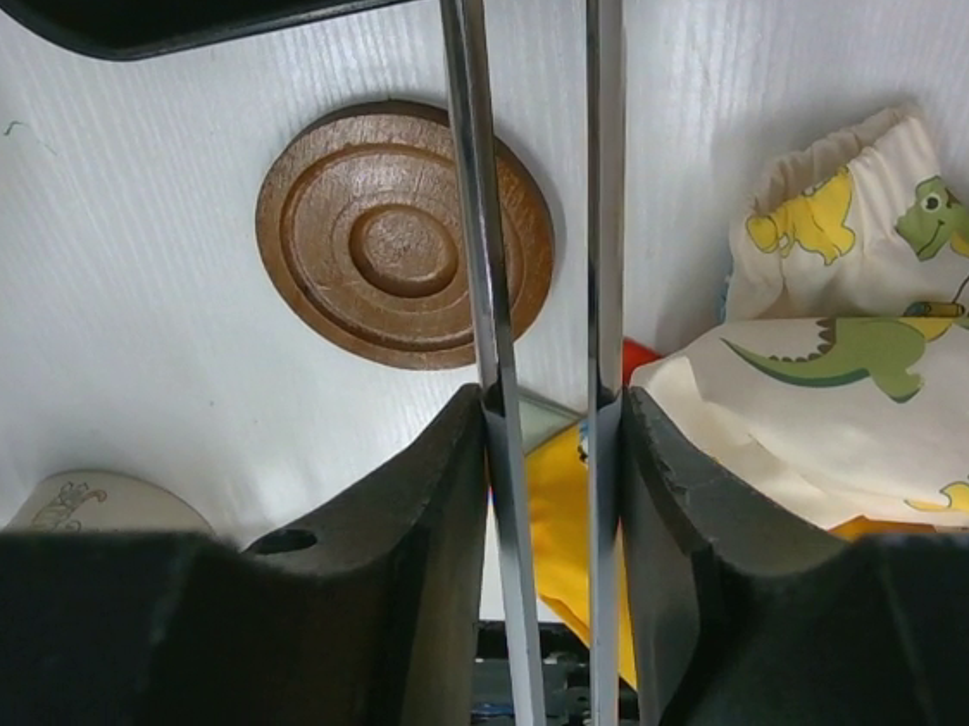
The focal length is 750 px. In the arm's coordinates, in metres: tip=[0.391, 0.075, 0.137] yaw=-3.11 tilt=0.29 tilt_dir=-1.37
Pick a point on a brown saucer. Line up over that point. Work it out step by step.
Brown saucer: at (359, 235)
Where the gripper would land: (576, 151)
Error right in the picture ≈ -0.079 m
Error up in the picture ≈ -0.033 m
Picture right, in the arm's axes = (cos(yaw), sin(yaw)) = (cos(-3.11), sin(-3.11)) = (-1.000, -0.032)
Picture up, in the arm's axes = (-sin(yaw), cos(yaw)) = (0.032, -1.000)
Move = error right × picture right + error up × picture up = -0.079 × (-1.000, -0.032) + (-0.033) × (0.032, -1.000) = (0.078, 0.036) m
Goal = tip + move = (0.391, 0.075) + (0.078, 0.036) = (0.469, 0.111) m
Length of the move = √(0.078² + 0.036²) = 0.086 m
Lined up before the move (within 0.02 m)? 0.086 ≥ 0.02, so no
